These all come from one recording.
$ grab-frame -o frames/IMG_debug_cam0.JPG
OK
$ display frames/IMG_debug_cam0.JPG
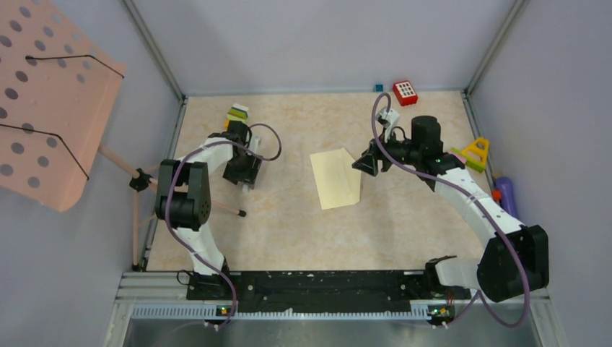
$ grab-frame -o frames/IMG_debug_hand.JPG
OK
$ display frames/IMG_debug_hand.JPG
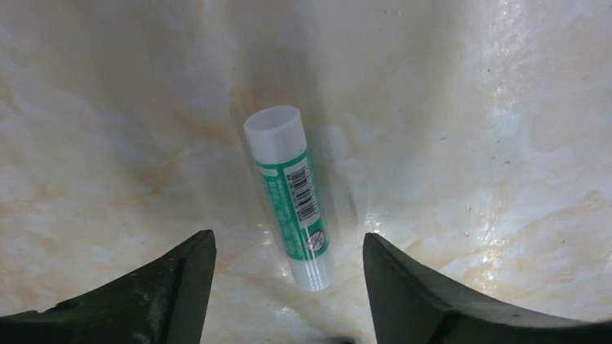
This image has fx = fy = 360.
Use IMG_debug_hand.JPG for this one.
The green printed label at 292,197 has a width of 1.7 cm.
